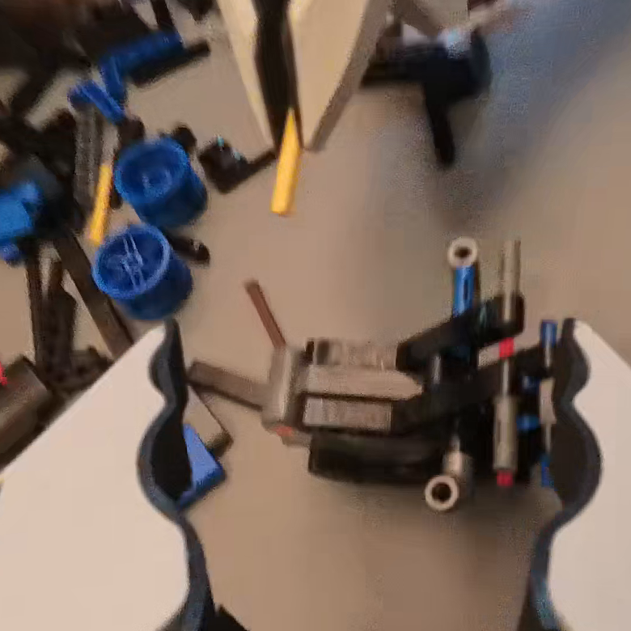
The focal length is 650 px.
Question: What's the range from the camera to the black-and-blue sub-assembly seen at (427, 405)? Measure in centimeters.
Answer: 15.8 cm

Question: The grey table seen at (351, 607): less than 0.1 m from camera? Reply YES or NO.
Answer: NO

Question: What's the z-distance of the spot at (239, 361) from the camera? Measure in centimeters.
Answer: 24.1 cm

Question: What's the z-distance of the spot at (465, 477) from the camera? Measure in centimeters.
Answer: 16.0 cm

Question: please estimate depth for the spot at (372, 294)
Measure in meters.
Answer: 0.241 m

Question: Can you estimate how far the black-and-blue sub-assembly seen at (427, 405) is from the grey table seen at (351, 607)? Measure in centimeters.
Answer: 7.6 cm

